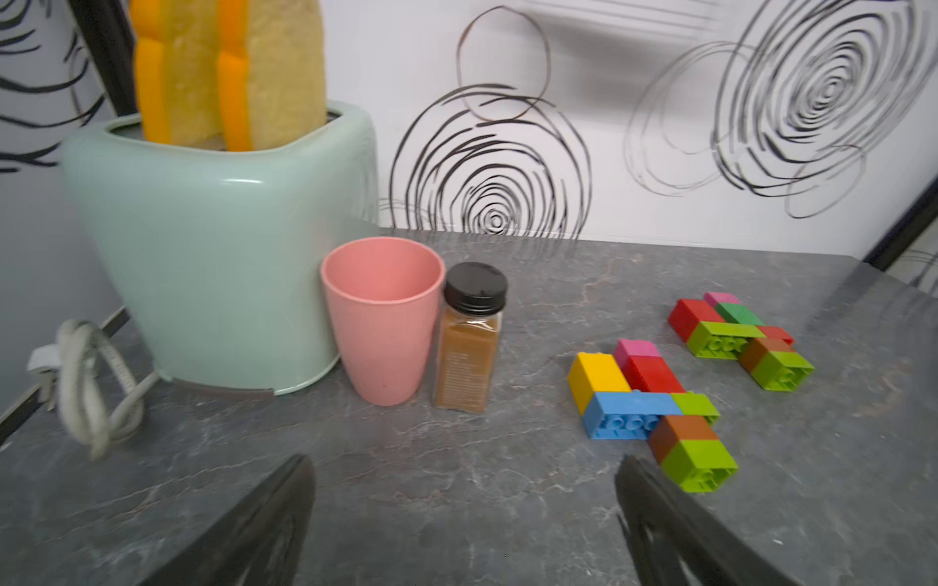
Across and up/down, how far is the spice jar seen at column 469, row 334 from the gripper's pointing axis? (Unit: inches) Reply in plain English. The in-plane displacement from the gripper axis to the spice jar seen at column 469, row 334 amounts to 0.1 in to the right and 1.2 in down.
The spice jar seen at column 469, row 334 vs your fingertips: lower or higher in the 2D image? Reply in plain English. In the 2D image, the spice jar seen at column 469, row 334 appears higher than the fingertips.
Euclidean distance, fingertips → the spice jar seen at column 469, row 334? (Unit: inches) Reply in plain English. Measured from the fingertips, the spice jar seen at column 469, row 334 is 4.8 in away.
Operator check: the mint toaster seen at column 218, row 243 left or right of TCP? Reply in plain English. With the gripper as reference, the mint toaster seen at column 218, row 243 sits to the left.
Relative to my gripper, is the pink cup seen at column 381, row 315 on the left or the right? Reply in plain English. Relative to my fingers, the pink cup seen at column 381, row 315 is on my left.
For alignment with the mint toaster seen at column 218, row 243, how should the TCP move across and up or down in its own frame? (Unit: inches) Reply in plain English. The sideways and vertical offset from the gripper's axis to the mint toaster seen at column 218, row 243 is 5.1 in to the left and 1.3 in up.
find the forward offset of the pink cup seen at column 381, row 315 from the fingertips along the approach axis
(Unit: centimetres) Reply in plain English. Depth-wise, along the approach, the pink cup seen at column 381, row 315 lies in front of the fingers by 10.3 cm.
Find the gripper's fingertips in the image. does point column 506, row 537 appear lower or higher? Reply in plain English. Point column 506, row 537 is lower in the image.
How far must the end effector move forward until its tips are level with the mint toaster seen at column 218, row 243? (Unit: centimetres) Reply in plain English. Measured along the approach axis, the fingertips are short of the mint toaster seen at column 218, row 243 by 10.4 cm.
